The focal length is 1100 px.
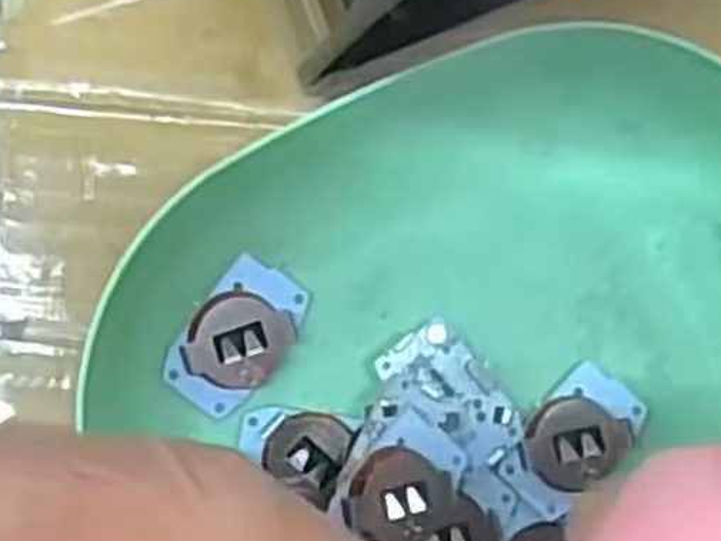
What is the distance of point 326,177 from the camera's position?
8.46 inches

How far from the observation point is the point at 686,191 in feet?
0.735

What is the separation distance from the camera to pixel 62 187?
8.16 inches

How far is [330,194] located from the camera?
215 millimetres

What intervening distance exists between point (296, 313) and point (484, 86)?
0.057 m

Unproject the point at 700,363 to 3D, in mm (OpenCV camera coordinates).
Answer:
(67, 19, 227)

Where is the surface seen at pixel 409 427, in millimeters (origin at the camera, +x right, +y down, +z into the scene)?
(9, 29, 205)

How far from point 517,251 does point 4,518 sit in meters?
0.142

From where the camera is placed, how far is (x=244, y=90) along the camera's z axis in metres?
0.217

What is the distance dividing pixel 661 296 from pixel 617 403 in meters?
0.024

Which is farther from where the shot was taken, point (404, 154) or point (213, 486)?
point (404, 154)

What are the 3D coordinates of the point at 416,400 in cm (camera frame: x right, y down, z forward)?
(1.0, 2.4, 20.7)

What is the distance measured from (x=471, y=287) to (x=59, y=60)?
0.301 ft

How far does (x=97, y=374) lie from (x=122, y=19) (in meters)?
0.074

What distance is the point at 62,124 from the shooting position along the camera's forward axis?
0.682 feet

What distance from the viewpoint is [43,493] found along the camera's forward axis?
103 mm

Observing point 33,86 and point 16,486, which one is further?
point 33,86

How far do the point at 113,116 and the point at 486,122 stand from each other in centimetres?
7.3

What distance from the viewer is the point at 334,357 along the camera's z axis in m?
0.213

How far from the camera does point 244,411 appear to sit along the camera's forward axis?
207 millimetres

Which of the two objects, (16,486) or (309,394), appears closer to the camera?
(16,486)
